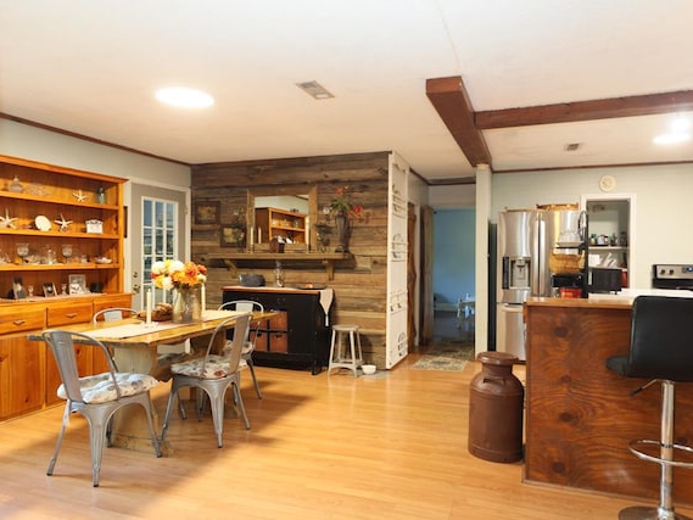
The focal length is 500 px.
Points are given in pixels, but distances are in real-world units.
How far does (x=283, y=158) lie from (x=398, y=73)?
9.63ft

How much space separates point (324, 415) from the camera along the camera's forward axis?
12.9 feet

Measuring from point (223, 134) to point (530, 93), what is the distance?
2.69 meters

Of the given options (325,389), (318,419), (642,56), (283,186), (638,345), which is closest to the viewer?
(638,345)

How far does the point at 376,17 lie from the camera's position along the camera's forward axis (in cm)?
234

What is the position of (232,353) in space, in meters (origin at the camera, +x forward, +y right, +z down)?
(3.50, -0.79, 0.65)

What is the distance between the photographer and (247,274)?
5925mm

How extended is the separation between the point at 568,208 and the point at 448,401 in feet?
10.1

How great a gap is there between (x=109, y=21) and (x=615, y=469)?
135 inches

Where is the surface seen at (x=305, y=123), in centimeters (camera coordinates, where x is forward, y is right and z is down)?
(423, -35, -114)

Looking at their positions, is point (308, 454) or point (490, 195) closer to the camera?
point (308, 454)

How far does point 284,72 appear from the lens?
9.99 ft

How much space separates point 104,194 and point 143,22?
3.09 meters

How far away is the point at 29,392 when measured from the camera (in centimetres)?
394

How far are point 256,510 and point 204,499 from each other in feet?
1.02

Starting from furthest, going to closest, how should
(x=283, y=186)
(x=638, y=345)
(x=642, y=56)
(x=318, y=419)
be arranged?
(x=283, y=186)
(x=318, y=419)
(x=642, y=56)
(x=638, y=345)

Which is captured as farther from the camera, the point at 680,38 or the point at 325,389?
the point at 325,389

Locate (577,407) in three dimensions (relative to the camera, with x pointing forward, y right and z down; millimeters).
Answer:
(2717, 1258, 801)

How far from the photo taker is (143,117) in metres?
4.08

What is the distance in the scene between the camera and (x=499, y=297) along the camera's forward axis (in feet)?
19.4

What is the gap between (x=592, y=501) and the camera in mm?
2582

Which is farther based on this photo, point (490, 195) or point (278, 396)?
point (490, 195)

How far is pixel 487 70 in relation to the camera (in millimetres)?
2970
